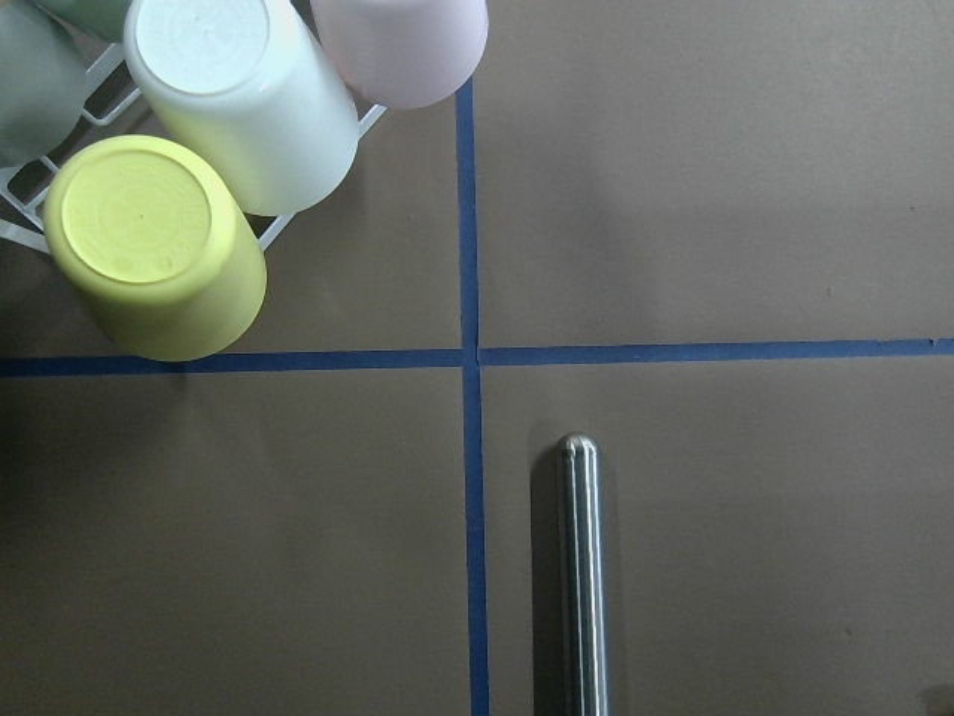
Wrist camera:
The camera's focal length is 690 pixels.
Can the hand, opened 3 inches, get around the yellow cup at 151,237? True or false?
true
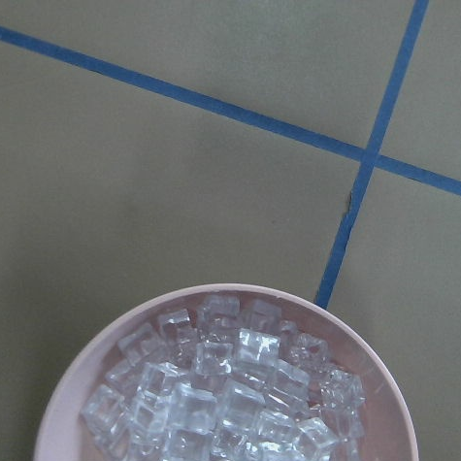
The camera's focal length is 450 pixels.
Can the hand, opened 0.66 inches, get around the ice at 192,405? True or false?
false
